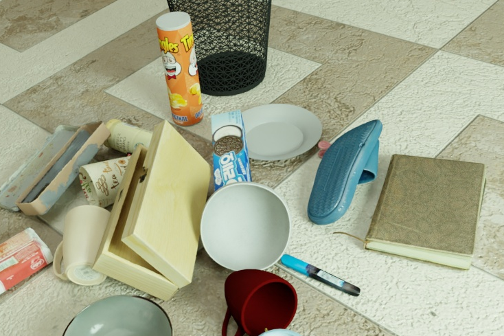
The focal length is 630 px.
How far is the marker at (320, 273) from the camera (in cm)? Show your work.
Edge pixels: (280, 257), (360, 293)
Actual span parallel to the image plane ≈ 12.5 cm
Span in the image = sqrt((360 - 280)^2 + (293 - 257)^2) = 88 px
Depth = focal length * actual span / span in the image = 630 * 12.5 / 88 = 89.5 cm
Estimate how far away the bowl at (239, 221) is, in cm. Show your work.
Edge pixels: (200, 226), (291, 226)
Actual span parallel to the image plane ≈ 13.4 cm
Span in the image = 291 - 200 = 91 px
Depth = focal length * actual span / span in the image = 630 * 13.4 / 91 = 92.8 cm
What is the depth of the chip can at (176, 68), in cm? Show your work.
Edge pixels: (171, 11), (189, 125)
Actual span parallel to the image plane ≈ 21.8 cm
Span in the image = sqrt((189 - 171)^2 + (125 - 11)^2) = 115 px
Depth = focal length * actual span / span in the image = 630 * 21.8 / 115 = 119.4 cm
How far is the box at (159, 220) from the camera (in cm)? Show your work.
Edge pixels: (176, 129), (126, 284)
Actual span parallel to the image plane ≈ 24.7 cm
Span in the image = sqrt((176 - 126)^2 + (284 - 129)^2) = 163 px
Depth = focal length * actual span / span in the image = 630 * 24.7 / 163 = 95.5 cm
